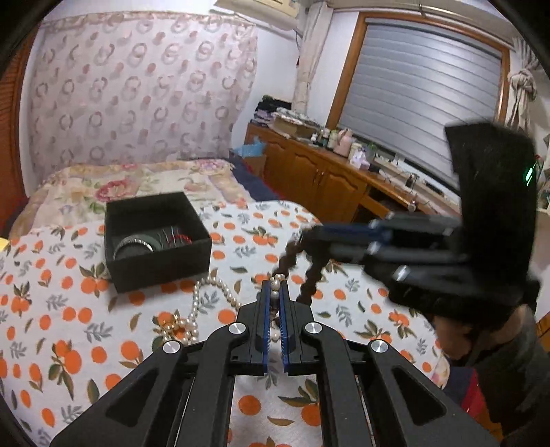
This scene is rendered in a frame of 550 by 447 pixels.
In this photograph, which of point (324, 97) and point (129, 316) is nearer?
point (129, 316)

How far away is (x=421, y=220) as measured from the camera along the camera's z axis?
0.474 ft

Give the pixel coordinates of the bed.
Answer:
[86,327]

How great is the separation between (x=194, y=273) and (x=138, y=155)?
1998 millimetres

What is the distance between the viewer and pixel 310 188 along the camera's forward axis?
163.3 centimetres

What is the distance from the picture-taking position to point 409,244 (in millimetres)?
139

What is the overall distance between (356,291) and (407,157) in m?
1.591

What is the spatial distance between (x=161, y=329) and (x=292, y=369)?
0.180 metres

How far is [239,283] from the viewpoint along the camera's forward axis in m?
0.272

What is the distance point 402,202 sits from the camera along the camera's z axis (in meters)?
1.105

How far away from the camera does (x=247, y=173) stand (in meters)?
1.360

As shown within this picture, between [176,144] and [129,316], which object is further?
[176,144]

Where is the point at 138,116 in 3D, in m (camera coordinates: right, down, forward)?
(-1.239, -1.069, 1.397)

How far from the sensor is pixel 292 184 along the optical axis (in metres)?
1.777

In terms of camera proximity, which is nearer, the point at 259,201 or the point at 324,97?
the point at 259,201

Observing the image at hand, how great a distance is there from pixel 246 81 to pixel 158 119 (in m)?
0.964

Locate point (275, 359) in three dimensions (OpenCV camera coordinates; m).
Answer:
(0.000, 0.133, 0.196)

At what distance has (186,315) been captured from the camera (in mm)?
209

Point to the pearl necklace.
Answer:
(222, 285)
